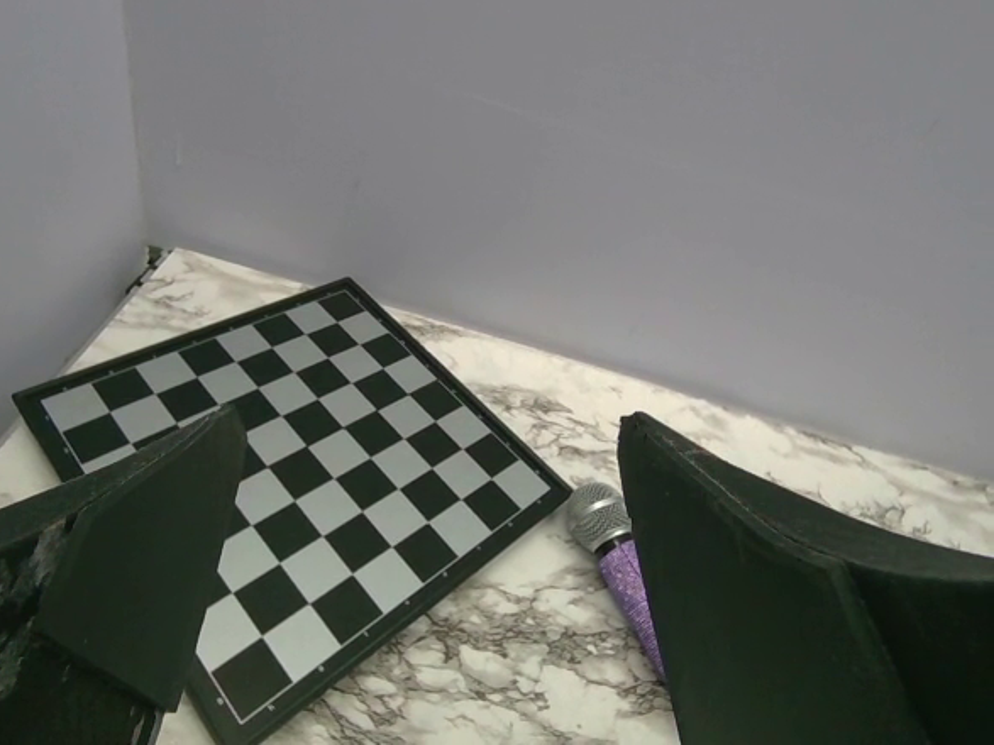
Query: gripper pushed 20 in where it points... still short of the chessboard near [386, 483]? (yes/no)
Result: No.
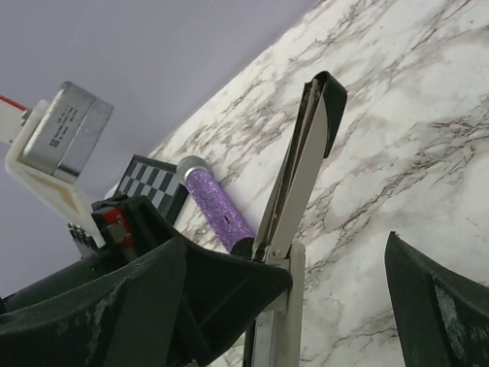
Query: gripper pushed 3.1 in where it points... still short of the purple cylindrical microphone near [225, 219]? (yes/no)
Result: Yes.
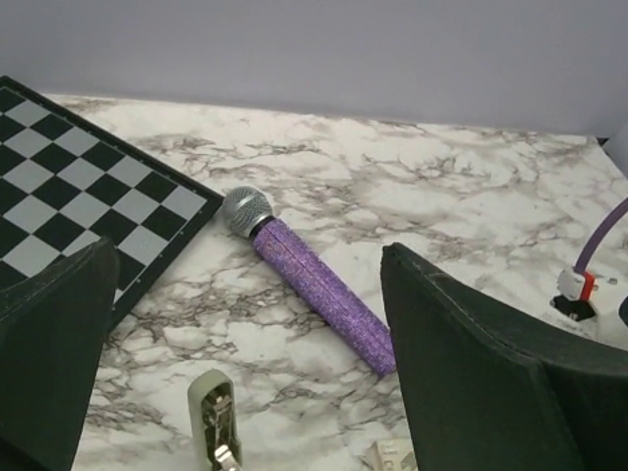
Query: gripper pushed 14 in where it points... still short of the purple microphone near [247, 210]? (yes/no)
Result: No.
